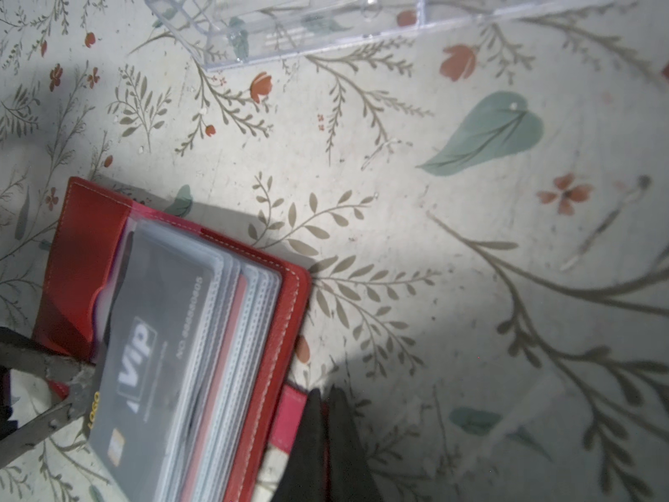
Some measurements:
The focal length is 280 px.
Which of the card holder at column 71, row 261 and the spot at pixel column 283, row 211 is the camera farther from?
the card holder at column 71, row 261
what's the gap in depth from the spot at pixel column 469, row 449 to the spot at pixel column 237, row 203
0.038 m
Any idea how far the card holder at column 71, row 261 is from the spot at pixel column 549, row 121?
0.207 m
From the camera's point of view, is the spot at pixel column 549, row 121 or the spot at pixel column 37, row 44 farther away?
the spot at pixel column 37, row 44
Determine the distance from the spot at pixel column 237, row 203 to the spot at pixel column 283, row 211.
0.024 m
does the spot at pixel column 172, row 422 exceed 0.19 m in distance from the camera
no
